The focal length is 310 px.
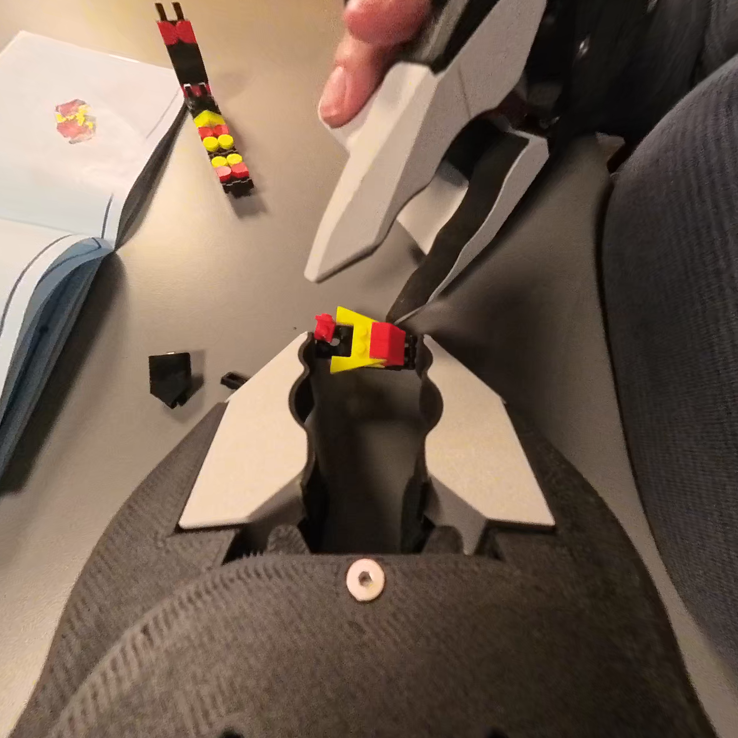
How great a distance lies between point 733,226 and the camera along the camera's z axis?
11.9 centimetres

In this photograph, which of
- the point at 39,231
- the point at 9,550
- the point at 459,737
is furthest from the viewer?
the point at 39,231

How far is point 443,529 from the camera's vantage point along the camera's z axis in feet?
0.197

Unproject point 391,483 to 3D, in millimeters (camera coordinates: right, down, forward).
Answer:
(10, 52, 140)

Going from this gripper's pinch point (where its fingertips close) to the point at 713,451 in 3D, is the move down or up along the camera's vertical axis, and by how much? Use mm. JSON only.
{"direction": "down", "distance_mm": 48}

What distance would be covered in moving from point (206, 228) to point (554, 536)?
19.4 centimetres

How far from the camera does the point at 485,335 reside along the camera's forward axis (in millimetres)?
172

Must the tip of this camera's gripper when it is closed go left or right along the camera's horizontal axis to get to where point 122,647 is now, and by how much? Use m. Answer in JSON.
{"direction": "left", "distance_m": 0.035}

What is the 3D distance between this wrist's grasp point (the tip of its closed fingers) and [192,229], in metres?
0.111

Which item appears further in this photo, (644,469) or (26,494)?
(644,469)

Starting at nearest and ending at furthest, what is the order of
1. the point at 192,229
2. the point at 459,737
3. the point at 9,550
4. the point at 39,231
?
the point at 459,737
the point at 9,550
the point at 39,231
the point at 192,229

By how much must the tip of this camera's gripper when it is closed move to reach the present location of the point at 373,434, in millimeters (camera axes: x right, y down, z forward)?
(2, 46, -7)

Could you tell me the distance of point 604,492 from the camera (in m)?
0.154

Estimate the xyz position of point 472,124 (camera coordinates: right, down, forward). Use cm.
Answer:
(4.7, -11.0, 13.9)

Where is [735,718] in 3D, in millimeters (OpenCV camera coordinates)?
(155, 148, 131)

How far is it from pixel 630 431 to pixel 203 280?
9.08 inches

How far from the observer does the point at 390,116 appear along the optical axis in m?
0.084

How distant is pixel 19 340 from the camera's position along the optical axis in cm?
11.5

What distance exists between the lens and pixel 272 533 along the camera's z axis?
0.060 meters

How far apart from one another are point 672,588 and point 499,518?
15.8 centimetres

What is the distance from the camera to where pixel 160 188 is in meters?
0.168

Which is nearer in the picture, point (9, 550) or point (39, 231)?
point (9, 550)

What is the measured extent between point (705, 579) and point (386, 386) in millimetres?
154

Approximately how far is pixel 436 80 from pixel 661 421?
16.5 cm

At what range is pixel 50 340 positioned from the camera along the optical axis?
13.0cm

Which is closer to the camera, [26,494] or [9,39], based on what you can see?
[26,494]

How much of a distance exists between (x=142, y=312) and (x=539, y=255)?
22.6 centimetres
